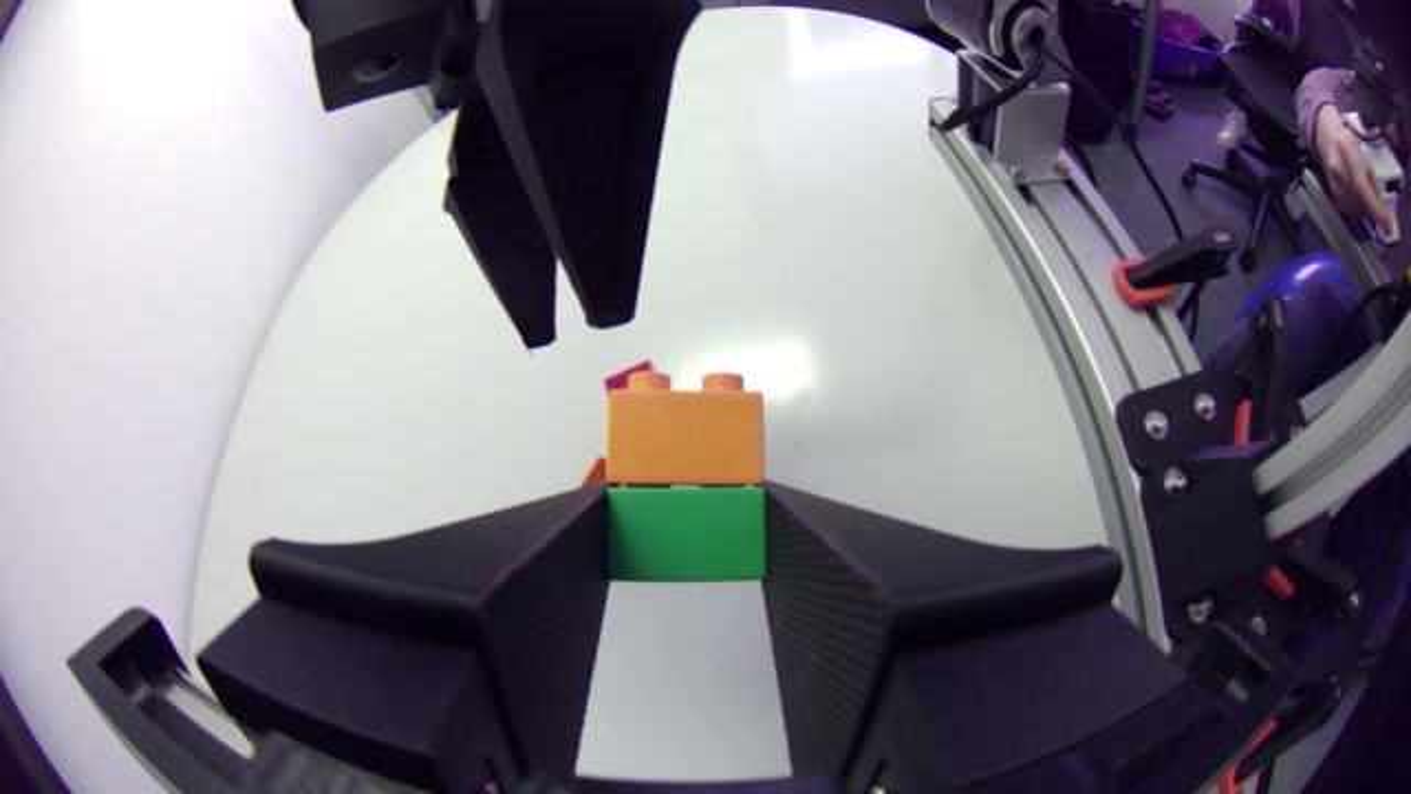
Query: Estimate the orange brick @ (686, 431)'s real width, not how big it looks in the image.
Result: 1.9 centimeters
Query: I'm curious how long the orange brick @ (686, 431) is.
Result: 3.2 centimeters
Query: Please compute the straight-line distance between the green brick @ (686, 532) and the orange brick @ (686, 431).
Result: 2.1 centimeters
